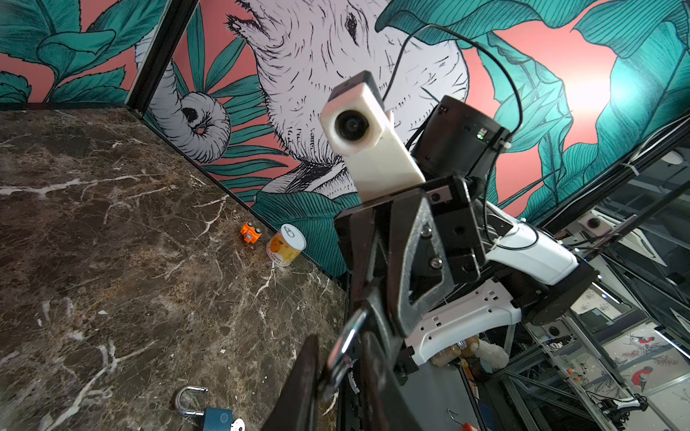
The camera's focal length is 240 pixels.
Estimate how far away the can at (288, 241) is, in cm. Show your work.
Real size ~ 9.1 cm
Edge pixels: (273, 260), (298, 230)
Size in pixels = sqrt((298 - 273)**2 + (260 - 230)**2) = 39 px
Distance = focal length * real size / size in pixels = 240 * 9.1 / 39 = 56.0 cm
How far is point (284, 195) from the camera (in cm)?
70.6
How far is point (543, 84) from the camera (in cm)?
55.1
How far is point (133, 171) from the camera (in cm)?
47.1
